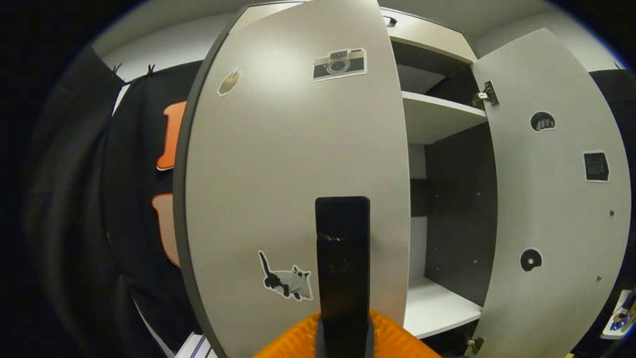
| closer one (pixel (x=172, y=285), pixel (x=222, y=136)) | pixel (x=222, y=136) |
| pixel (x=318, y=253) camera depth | 0.105 m |
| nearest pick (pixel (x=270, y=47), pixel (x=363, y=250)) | pixel (x=363, y=250) |
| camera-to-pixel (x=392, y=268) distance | 0.137 m |
